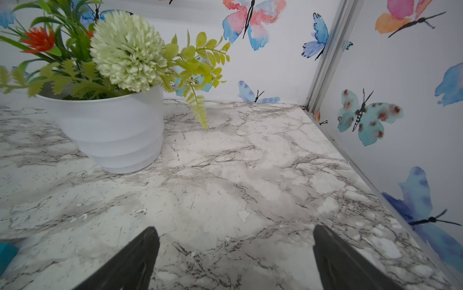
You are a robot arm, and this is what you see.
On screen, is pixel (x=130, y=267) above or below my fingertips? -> below
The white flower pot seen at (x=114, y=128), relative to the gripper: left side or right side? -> left
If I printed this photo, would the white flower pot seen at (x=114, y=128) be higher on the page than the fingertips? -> yes
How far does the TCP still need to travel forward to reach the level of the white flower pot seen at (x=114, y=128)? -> ~0.102 m
